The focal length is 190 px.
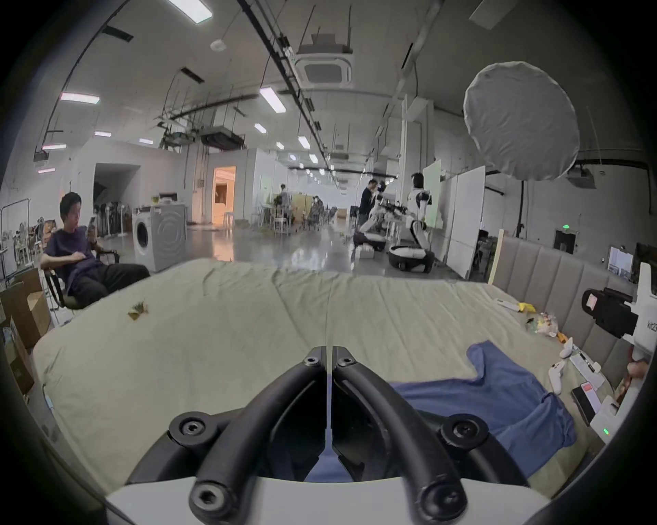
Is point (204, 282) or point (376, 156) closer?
point (204, 282)

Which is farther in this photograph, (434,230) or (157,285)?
(434,230)

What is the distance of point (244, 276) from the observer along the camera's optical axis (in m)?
0.857

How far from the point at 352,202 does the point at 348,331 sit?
6952 millimetres

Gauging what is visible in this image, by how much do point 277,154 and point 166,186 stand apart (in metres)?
4.528

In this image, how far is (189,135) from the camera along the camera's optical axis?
15.656 ft

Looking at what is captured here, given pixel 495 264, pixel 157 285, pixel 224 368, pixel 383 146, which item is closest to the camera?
pixel 224 368

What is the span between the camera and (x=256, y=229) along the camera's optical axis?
587.8 cm

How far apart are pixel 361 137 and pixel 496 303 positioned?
25.751 ft

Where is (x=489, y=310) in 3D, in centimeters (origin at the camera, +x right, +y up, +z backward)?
(71.7, -21.1, -66.5)

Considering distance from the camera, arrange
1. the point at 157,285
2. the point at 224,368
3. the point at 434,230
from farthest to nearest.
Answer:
the point at 434,230 > the point at 157,285 > the point at 224,368

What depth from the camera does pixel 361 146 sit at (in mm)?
6882

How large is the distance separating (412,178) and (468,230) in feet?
4.052

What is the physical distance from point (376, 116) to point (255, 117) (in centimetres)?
431.0

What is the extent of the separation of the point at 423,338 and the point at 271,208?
20.584 feet

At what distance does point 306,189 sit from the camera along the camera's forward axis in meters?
7.033

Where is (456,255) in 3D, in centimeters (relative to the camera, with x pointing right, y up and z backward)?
(224.9, 13.4, -295.6)

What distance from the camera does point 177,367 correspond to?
29.5 cm

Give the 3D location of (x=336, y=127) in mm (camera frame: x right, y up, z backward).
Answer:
(279, 5209, -6327)

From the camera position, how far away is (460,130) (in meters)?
4.870

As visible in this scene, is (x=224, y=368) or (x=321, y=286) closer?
(x=224, y=368)

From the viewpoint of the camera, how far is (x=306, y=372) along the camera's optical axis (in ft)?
0.263

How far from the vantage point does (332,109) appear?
5515 millimetres
